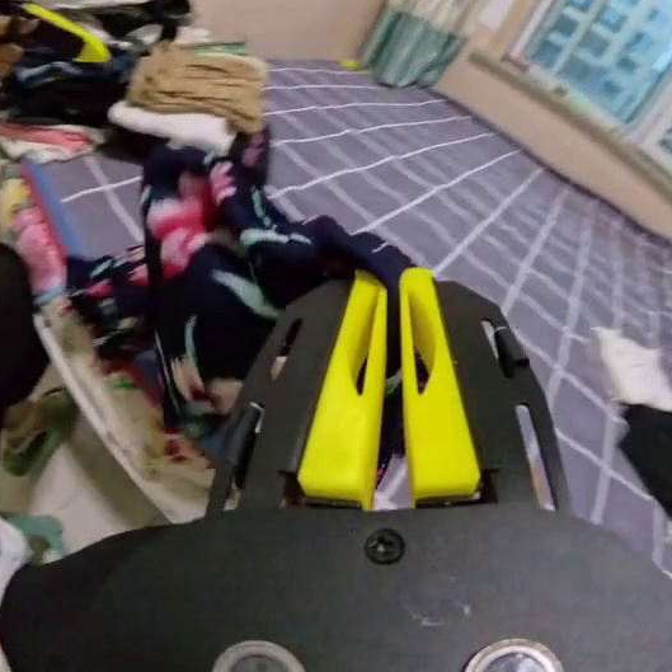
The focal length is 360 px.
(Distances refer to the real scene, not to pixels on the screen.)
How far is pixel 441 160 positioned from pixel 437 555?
1526 mm

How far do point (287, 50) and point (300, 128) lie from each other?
97.8 centimetres

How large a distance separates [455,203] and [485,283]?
0.372 metres

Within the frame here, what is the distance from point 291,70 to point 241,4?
1.395ft

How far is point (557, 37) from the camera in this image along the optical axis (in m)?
1.425

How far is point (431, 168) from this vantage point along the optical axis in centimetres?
123.3

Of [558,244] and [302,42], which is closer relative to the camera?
[558,244]

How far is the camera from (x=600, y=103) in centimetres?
150.2

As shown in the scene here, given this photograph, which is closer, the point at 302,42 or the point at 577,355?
the point at 577,355

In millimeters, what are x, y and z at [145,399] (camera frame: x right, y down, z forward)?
(-284, 100, 502)

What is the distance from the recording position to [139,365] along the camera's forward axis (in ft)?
1.691

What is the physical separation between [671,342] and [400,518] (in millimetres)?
1663

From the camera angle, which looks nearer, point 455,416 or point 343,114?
point 455,416

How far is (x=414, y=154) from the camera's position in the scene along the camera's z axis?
4.159 ft

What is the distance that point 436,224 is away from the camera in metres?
1.007

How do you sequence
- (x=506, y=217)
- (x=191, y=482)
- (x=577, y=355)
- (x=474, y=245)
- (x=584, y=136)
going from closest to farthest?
(x=191, y=482) < (x=577, y=355) < (x=474, y=245) < (x=506, y=217) < (x=584, y=136)

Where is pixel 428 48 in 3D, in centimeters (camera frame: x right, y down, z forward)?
(49.2, -171.9, 163.8)

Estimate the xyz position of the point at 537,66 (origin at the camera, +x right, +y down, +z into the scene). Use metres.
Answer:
(1.259, -1.735, 1.610)

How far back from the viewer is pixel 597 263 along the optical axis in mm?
1238

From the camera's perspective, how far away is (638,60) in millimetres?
1186

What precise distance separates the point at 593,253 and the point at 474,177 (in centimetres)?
66.3

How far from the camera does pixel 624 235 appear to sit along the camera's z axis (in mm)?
1568

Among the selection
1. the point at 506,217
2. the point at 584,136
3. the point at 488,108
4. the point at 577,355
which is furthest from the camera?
the point at 488,108
